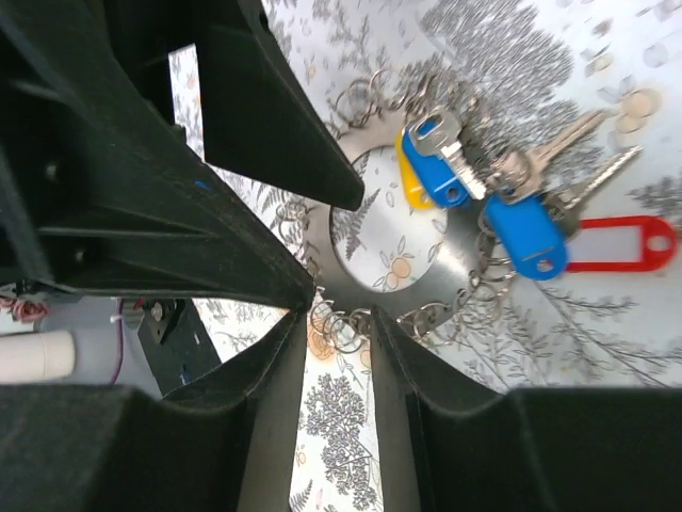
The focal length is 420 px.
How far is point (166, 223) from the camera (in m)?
0.122
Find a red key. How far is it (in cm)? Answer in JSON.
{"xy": [656, 237], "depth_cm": 16.0}
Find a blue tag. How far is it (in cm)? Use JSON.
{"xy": [524, 226], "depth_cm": 18.1}
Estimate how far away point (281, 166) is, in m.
0.182
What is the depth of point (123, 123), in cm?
9.9
